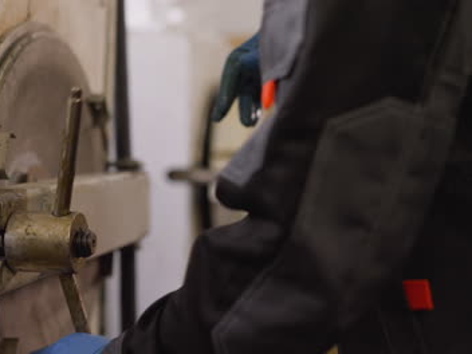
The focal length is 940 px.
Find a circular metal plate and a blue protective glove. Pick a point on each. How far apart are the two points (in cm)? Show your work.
Circular metal plate: pixel (26, 110), depth ≈ 137.4 cm
Blue protective glove: pixel (240, 83), depth ≈ 140.4 cm
Offset in the image plane ≈ 31.9 cm
Depth offset = 140.4 − 137.4 = 3.0 cm
Straight-line distance = √(offset in the image plane² + depth offset²) = √(31.9² + 3.0²) = 32.0 cm
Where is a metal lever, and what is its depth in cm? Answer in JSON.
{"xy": [66, 205], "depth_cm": 120.8}
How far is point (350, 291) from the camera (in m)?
1.03
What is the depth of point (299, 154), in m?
1.04
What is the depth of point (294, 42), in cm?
105.8
